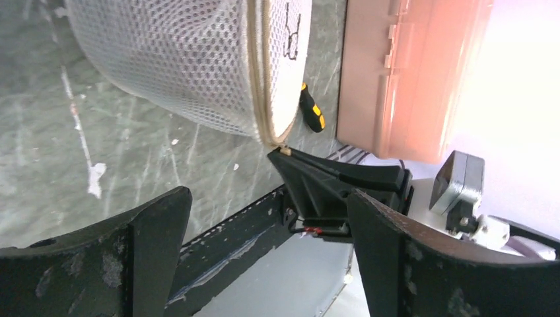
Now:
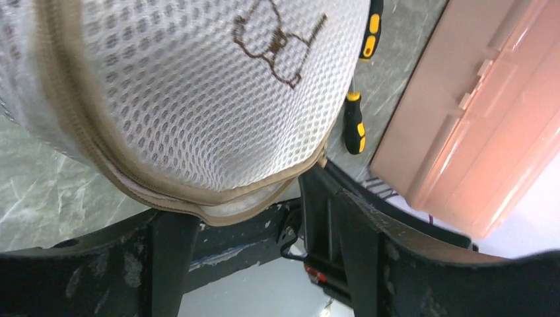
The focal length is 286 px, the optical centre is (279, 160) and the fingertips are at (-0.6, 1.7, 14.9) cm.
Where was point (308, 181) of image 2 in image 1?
[283, 168]
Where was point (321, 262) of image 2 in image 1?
[314, 220]
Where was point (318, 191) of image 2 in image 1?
[292, 172]
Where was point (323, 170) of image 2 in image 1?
[291, 157]
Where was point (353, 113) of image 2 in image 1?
[306, 99]
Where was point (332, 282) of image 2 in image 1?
[326, 230]
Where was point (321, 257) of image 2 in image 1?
[313, 217]
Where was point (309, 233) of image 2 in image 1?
[300, 205]
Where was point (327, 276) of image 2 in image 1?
[321, 228]
